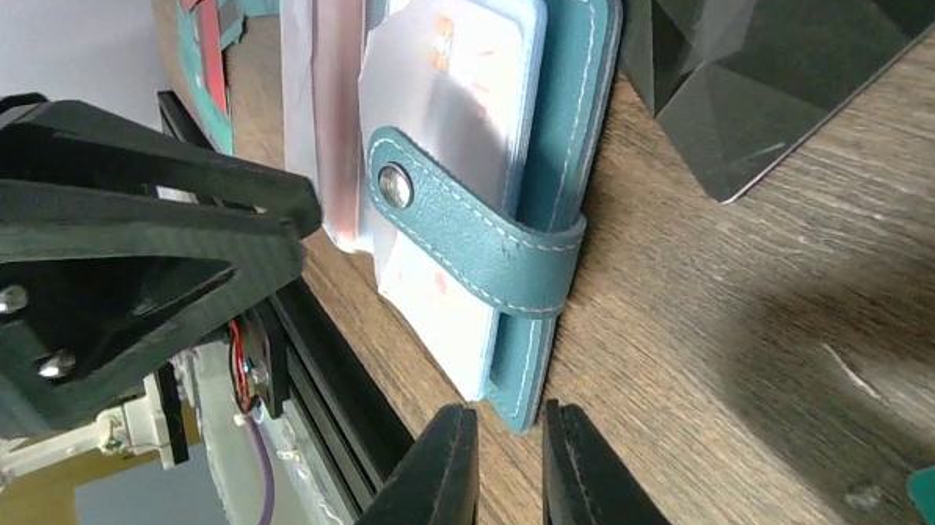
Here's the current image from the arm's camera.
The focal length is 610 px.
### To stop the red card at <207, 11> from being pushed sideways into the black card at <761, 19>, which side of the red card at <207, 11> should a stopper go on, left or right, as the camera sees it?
right

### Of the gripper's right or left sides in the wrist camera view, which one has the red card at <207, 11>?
left

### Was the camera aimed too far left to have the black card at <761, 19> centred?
yes

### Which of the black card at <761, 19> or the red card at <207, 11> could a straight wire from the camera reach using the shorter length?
the black card

